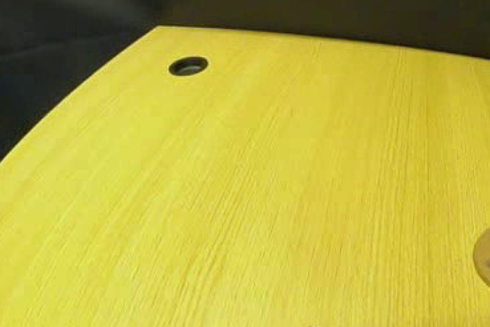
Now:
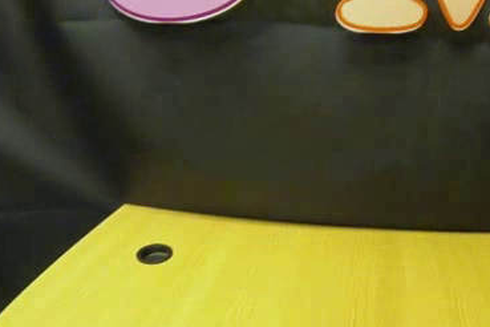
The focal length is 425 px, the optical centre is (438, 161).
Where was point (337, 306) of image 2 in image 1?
[377, 123]
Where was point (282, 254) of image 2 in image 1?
[325, 70]
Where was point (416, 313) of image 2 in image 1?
[461, 130]
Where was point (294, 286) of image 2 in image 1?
[338, 98]
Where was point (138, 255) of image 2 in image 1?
[168, 72]
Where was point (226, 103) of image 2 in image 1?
out of view
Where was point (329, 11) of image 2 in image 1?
out of view
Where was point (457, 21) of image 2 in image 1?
out of view
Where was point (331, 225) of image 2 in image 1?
[376, 48]
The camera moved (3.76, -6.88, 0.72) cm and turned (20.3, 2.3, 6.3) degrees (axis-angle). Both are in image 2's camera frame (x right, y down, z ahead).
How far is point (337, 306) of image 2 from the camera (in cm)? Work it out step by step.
Match in image 1: (377, 123)
Lens distortion: too large to triangulate
Depth ~ 45.1 cm
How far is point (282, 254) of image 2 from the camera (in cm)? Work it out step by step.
Match in image 1: (325, 70)
Lens distortion: too large to triangulate
Depth ~ 54.2 cm
